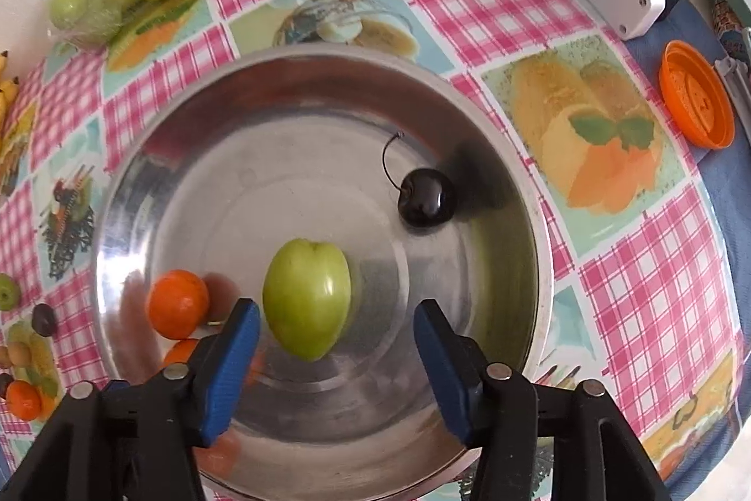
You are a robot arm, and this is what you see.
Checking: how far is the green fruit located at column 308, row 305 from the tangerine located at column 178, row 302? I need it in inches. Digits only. 2.6
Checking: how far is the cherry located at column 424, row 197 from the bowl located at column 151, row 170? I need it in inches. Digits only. 6.0
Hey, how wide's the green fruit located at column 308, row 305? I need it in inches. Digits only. 1.5
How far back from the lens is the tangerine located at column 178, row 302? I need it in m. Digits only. 0.149
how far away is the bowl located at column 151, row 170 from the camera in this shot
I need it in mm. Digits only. 178
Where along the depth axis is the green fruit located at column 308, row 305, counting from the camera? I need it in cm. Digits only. 13.3
